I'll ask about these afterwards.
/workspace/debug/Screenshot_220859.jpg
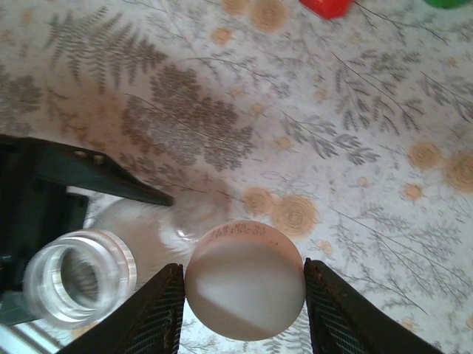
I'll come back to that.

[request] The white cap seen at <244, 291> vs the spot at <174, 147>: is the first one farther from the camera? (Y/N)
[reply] N
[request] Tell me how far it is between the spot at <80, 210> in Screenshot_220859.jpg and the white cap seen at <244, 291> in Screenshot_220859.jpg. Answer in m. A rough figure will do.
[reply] 0.16
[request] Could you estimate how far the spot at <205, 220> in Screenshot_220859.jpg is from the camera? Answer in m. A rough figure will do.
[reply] 0.31
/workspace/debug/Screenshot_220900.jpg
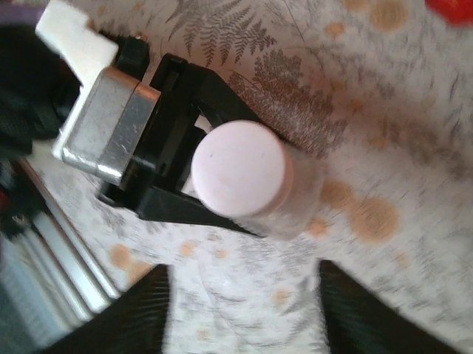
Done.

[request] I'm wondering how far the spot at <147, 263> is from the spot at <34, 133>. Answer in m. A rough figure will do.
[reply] 0.20
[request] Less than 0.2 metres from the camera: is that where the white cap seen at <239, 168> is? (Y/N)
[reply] Y
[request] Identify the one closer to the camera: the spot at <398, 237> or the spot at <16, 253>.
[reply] spot at <398, 237>
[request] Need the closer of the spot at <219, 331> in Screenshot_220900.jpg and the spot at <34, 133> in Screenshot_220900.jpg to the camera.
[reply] spot at <34, 133> in Screenshot_220900.jpg
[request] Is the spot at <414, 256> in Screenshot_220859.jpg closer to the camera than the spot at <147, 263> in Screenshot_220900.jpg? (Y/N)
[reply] Y
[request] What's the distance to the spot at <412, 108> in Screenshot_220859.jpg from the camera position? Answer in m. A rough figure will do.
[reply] 0.29
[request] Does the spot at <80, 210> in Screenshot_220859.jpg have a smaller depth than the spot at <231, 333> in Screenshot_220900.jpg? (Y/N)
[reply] Y
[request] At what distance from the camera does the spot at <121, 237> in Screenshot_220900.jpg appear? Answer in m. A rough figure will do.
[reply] 0.35
